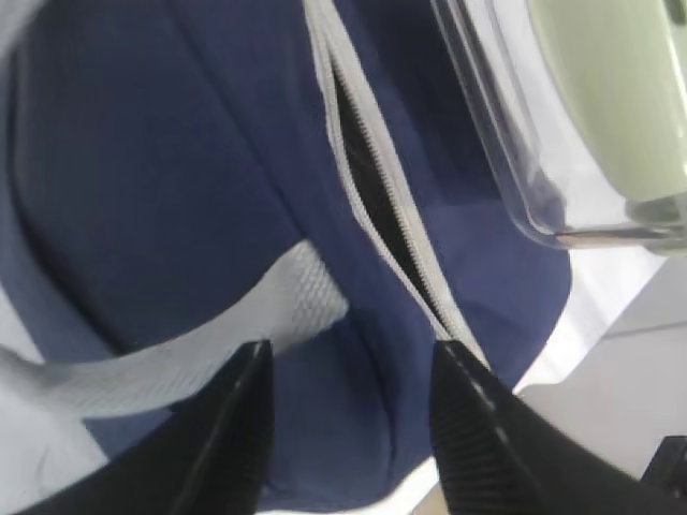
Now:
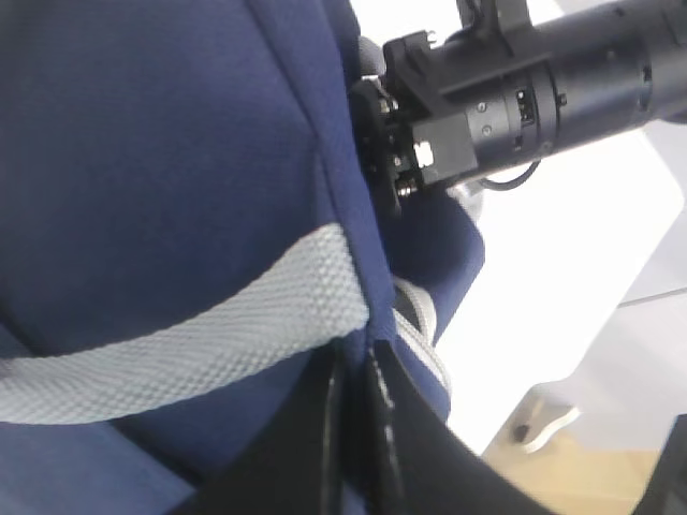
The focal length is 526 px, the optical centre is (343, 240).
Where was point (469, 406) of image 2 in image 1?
hidden
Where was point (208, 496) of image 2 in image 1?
on the gripper
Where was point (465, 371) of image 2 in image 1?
hidden
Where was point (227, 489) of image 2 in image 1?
on the gripper
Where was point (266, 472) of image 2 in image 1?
on the gripper
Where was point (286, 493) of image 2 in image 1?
on the gripper
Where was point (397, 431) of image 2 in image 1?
on the gripper
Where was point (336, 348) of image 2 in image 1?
on the gripper
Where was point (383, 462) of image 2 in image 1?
on the gripper
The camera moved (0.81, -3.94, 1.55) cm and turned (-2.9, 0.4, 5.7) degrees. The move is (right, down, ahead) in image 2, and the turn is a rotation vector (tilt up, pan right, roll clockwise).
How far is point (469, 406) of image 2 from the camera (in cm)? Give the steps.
Match in image 1: hidden, so can't triangulate
Depth ~ 45.9 cm
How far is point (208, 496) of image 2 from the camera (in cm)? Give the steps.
Match in image 1: it moves with the camera, so can't triangulate
Depth ~ 6.4 cm
